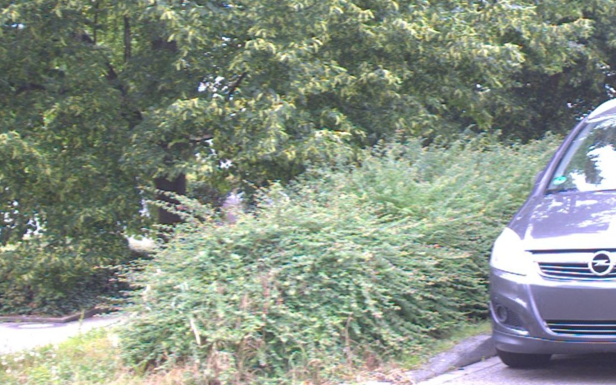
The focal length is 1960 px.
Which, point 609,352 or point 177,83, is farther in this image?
point 177,83

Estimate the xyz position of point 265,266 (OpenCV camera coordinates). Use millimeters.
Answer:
(-258, 451, 11973)

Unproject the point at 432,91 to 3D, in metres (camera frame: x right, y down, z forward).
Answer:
(1.04, -0.84, 16.30)

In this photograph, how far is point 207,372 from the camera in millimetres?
11430

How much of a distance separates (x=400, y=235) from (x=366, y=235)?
0.74ft

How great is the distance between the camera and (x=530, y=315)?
11.3m

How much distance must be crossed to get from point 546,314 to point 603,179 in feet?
7.88

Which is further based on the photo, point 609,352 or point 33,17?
point 33,17

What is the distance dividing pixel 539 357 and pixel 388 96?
4715 millimetres

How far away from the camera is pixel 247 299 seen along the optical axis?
11.8m

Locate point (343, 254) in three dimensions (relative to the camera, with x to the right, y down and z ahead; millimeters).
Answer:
(214, 377, 11926)

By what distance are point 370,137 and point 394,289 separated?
4.09m

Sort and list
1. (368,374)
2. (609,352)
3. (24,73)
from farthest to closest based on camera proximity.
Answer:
(24,73) → (368,374) → (609,352)

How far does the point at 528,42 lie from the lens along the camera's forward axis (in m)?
17.7

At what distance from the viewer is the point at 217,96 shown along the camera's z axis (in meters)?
14.7

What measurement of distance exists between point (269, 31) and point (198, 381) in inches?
145

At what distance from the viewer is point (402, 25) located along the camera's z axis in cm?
1560

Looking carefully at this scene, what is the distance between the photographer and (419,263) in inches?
483

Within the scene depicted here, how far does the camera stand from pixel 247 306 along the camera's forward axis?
38.3 ft

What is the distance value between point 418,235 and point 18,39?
3557mm

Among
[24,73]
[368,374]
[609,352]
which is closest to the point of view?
[609,352]

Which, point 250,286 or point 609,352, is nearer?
point 609,352

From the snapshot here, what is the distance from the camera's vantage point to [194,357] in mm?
11596
